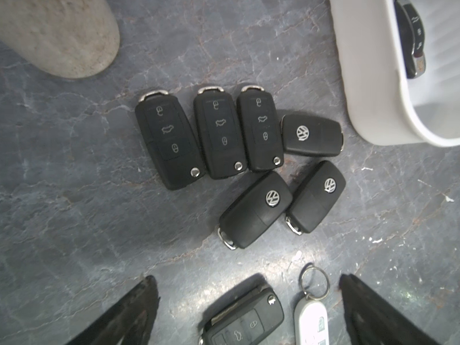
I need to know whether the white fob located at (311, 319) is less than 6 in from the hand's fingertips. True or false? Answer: True
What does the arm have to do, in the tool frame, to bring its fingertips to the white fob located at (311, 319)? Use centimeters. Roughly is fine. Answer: right: 6; down: 10; forward: 4
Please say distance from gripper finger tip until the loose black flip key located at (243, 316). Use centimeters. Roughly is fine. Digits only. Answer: 8
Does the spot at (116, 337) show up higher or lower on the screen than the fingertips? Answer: Lower
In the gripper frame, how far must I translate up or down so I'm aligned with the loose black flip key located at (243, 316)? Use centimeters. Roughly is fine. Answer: down: 7
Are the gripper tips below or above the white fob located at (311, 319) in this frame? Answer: Above
